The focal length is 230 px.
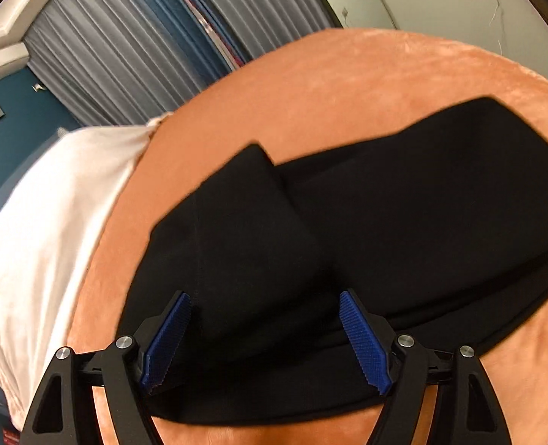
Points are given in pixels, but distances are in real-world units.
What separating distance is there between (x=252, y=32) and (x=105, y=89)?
127.9cm

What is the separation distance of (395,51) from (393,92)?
269 millimetres

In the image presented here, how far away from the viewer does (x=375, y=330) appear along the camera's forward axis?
77 millimetres

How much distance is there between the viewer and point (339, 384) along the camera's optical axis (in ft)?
0.333

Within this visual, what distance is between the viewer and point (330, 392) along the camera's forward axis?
100mm

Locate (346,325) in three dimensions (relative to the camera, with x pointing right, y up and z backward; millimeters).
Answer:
(35, -48, -100)

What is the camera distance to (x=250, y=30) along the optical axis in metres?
1.301

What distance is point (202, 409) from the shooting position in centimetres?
11.9

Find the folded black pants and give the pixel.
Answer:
[377,220]

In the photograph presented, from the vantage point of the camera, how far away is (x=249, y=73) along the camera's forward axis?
0.898 metres

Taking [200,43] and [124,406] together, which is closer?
[124,406]

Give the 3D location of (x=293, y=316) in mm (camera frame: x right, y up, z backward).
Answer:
(10, -49, -117)

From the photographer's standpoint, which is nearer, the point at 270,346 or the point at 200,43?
the point at 270,346

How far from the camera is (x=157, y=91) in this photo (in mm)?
1515

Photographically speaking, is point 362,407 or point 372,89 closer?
point 362,407

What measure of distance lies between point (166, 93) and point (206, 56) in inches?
17.33

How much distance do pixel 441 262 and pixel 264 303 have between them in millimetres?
101

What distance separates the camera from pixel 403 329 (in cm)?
10.4
